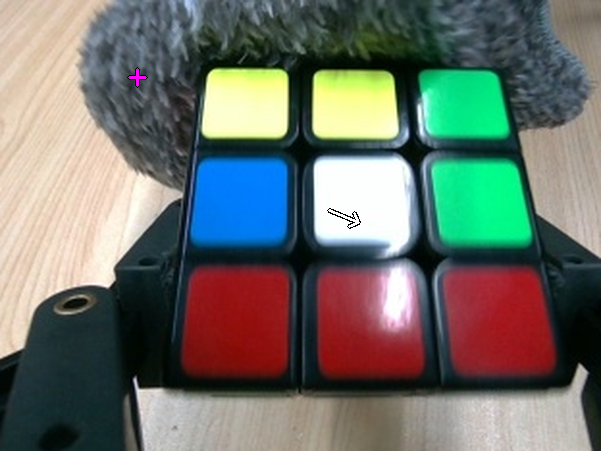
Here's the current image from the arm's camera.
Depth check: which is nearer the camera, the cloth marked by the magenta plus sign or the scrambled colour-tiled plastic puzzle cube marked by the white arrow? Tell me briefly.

the scrambled colour-tiled plastic puzzle cube

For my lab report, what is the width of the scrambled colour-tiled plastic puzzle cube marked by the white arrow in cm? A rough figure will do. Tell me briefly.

6 centimetres wide.

